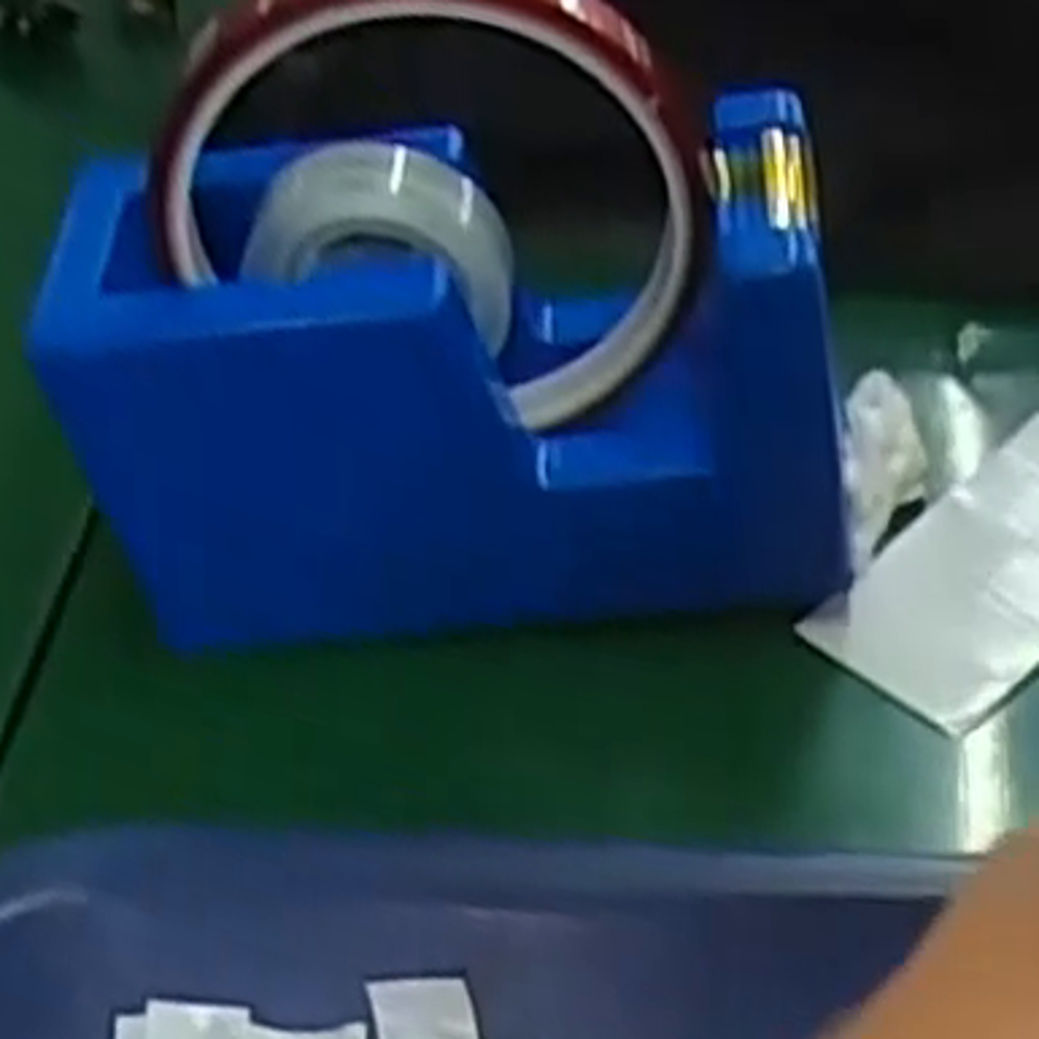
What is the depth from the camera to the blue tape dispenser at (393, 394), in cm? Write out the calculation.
Edge pixels: (35, 379), (827, 296)
Real span across the line of sight ≈ 14.1 cm
Span in pixels = √((827 − 35)² + (379 − 296)²) = 796 px
Focal length ≈ 1780 px
Distance = focal length × real span / span in pixels = 1780 × 14.1 / 796 = 31.5 cm
